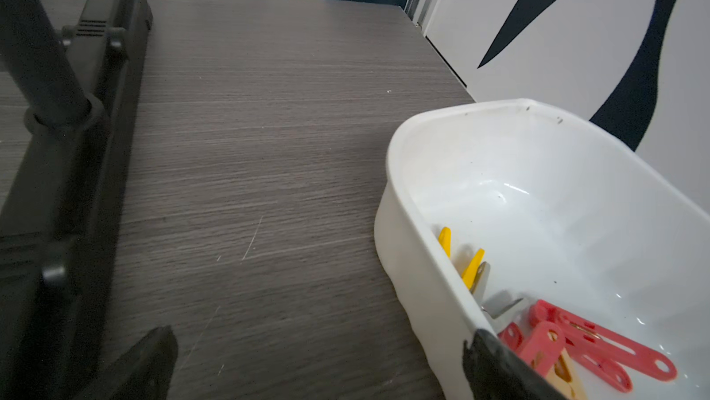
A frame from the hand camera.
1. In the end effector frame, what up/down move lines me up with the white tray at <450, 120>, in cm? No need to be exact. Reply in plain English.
Aligning the fingers with the white tray at <450, 120>, as seen in the wrist camera, takes a vertical move of 3 centimeters up.
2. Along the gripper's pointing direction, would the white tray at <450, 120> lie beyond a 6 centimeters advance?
yes
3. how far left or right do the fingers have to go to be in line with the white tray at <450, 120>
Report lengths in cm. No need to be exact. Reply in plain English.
In the left-right direction, the white tray at <450, 120> is displaced from the claw by 7 centimeters to the right.
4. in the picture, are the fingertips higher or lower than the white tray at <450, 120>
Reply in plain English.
In the picture, the fingertips appear lower than the white tray at <450, 120>.
